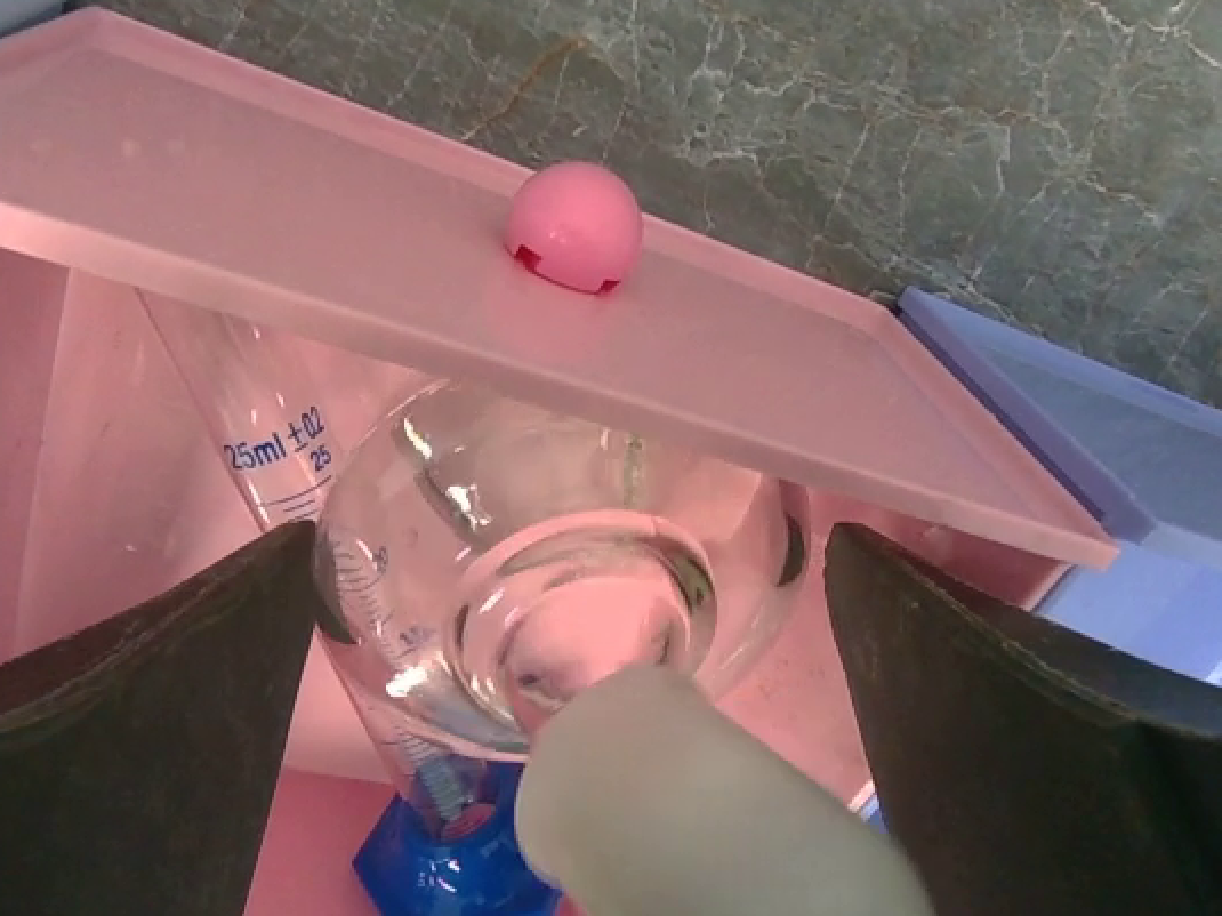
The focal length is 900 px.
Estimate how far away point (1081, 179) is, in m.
0.170
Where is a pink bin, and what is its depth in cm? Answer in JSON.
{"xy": [314, 209], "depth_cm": 10.7}
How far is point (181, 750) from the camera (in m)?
0.096
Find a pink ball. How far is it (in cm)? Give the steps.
Pixel: (572, 225)
Opposite edges: (512, 203), (640, 246)
Span in the image = √((640 - 512)² + (246 - 203)²) = 135 px
Real span ≈ 1.9 cm
Distance = focal length × real span / span in the image = 900 × 1.9 / 135 = 12.7 cm
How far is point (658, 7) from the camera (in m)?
0.144
